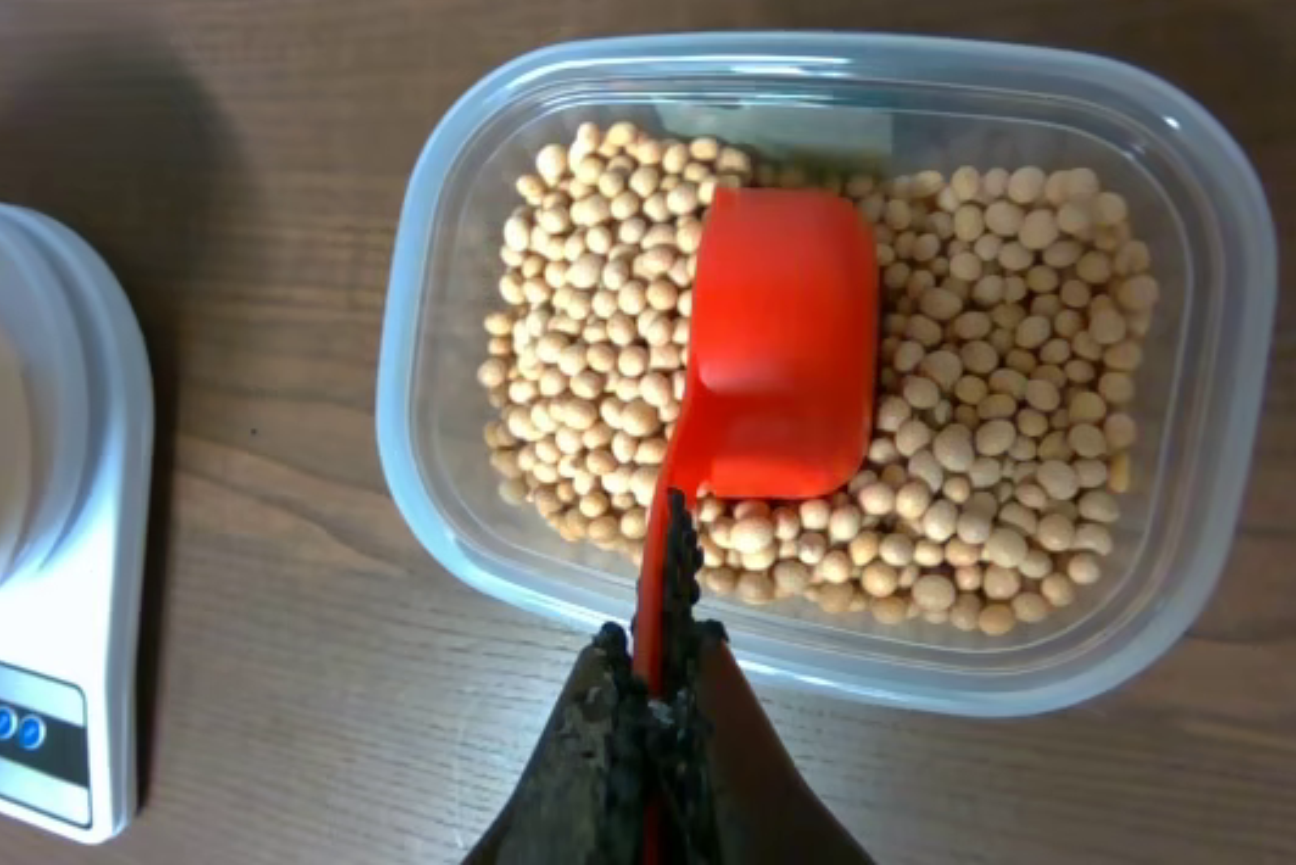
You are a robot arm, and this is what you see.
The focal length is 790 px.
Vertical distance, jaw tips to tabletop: 130 mm
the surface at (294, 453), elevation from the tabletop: 0 mm
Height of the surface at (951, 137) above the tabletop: 57 mm
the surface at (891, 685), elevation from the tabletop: 73 mm
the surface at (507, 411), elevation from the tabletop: 58 mm
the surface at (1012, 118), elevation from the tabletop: 63 mm
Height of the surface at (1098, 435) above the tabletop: 55 mm
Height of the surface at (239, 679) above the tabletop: 0 mm
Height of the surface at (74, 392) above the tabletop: 33 mm
